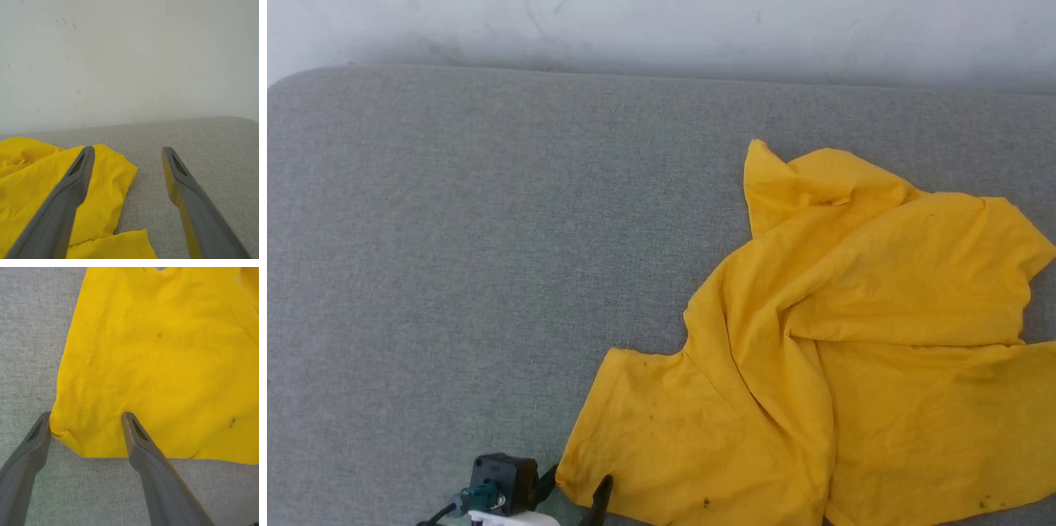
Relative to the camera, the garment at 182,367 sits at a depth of 130 mm.
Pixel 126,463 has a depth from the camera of 115 mm.
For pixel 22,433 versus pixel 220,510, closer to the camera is pixel 22,433.
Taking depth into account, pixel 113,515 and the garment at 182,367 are 106 mm apart.
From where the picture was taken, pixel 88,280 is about 102 mm away.
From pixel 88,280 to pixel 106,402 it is 75 mm.
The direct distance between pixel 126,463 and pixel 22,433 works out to 65 mm.
